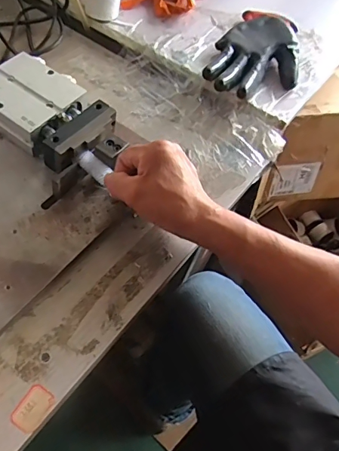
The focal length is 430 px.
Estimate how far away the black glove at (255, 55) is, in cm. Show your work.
Edge pixels: (202, 70), (298, 69)
Physical size: about 13.5 cm
Size in the image = sqrt((298 - 202)^2 + (70 - 69)^2) = 96 px
Distance = focal length * physical size / size in the image = 430 * 13.5 / 96 = 60.5 cm
